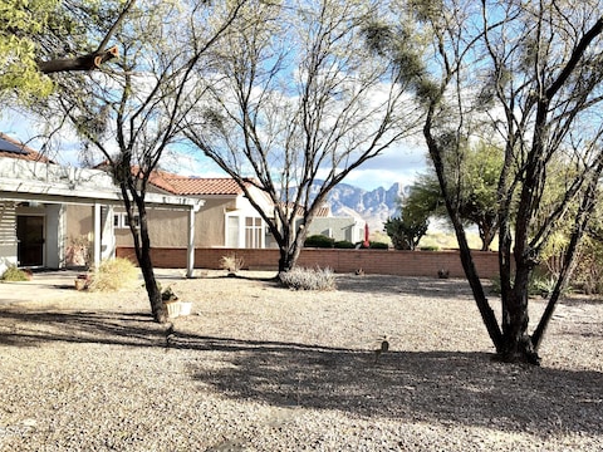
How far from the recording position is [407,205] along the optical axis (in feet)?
91.4

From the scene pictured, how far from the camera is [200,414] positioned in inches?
188

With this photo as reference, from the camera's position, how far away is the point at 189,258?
18939mm

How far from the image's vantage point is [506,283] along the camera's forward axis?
260 inches

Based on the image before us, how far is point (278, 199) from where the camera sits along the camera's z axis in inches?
701

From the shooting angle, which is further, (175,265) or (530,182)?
(175,265)

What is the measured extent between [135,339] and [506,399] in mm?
5491

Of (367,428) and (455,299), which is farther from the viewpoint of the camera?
(455,299)

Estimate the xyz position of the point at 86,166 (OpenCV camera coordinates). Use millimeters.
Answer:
(-3992, -1110, 10421)

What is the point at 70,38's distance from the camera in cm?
665

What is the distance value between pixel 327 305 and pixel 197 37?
6365 millimetres

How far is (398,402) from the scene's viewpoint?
16.7 feet

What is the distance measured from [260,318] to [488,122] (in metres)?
5.53

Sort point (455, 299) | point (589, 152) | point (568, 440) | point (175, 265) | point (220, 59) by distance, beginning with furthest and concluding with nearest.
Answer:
point (175, 265) > point (455, 299) > point (220, 59) > point (589, 152) > point (568, 440)

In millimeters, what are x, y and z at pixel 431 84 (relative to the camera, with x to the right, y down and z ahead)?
(1829, -1987, 7535)

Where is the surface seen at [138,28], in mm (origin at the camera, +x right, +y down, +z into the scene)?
(-2232, -2727, 7671)

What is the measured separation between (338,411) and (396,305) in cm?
787

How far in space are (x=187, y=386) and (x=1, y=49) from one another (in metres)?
3.53

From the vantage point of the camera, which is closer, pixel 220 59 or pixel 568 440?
pixel 568 440

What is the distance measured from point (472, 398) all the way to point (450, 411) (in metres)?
0.48

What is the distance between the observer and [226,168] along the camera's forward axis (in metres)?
17.2

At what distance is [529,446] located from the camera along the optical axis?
3.98 meters

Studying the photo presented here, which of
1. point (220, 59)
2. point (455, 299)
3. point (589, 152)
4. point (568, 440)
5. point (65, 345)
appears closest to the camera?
point (568, 440)
